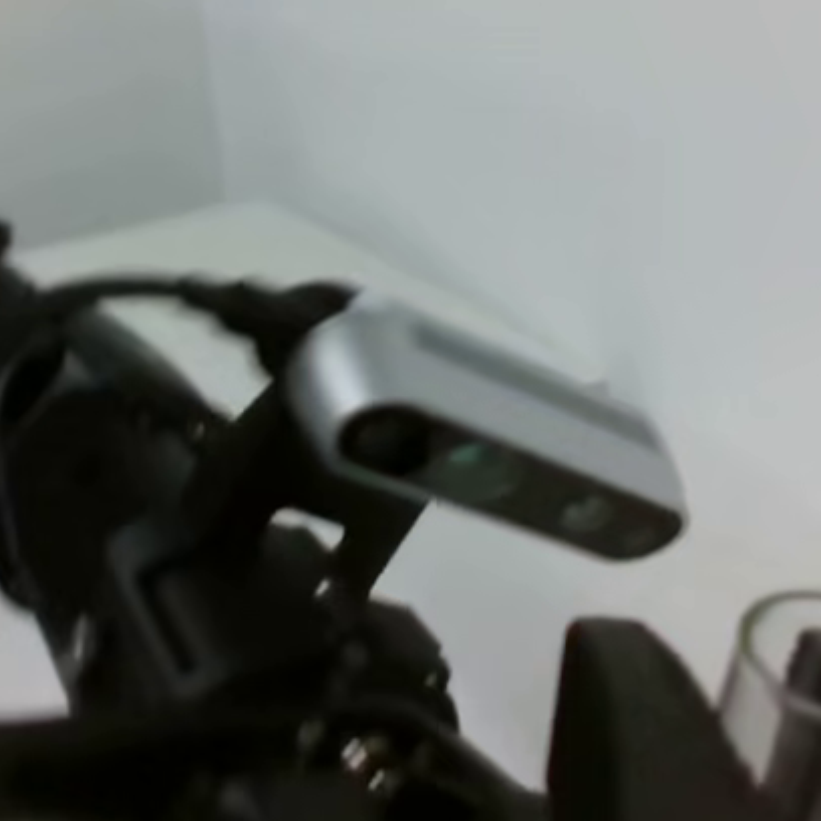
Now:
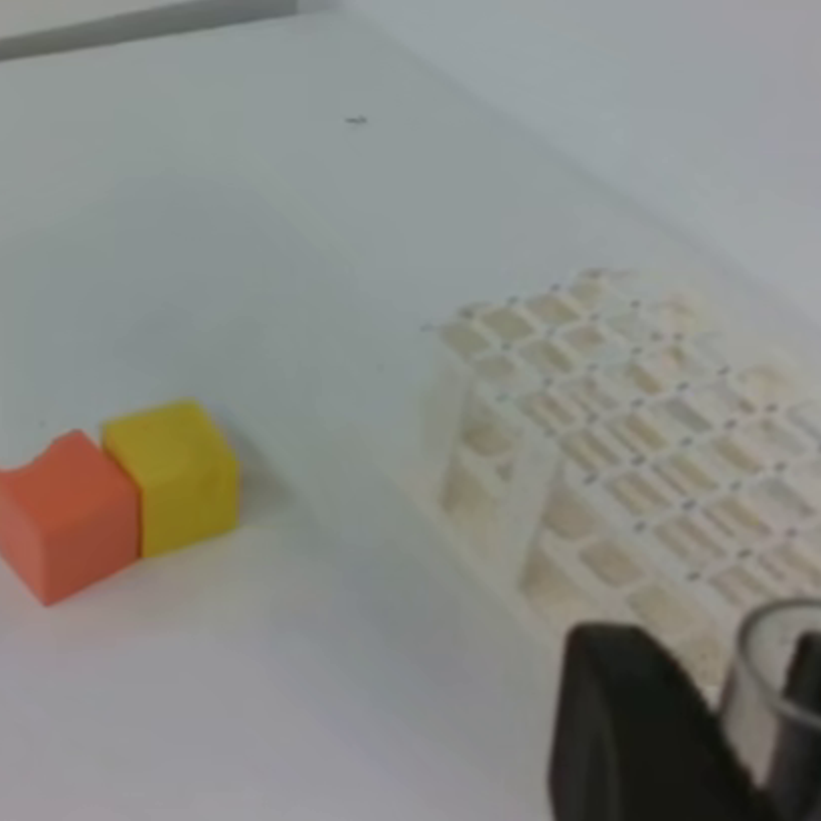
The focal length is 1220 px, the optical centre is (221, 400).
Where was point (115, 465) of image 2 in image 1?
out of view
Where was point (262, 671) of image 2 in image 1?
out of view
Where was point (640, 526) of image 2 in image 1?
out of view
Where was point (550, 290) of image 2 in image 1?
out of view
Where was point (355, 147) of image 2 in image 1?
[682, 574]
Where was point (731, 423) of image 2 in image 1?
out of view
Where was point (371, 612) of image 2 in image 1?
out of view
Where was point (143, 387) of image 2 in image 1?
out of view
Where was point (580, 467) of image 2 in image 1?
out of view
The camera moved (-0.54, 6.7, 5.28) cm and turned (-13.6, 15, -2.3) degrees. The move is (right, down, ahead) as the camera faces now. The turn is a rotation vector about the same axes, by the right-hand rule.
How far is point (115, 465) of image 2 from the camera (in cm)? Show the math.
Match in image 1: out of view, so can't triangulate
Estimated depth: about 39.4 cm
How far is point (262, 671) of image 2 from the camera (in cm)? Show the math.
Match in image 1: out of view, so can't triangulate
Estimated depth: about 37.4 cm
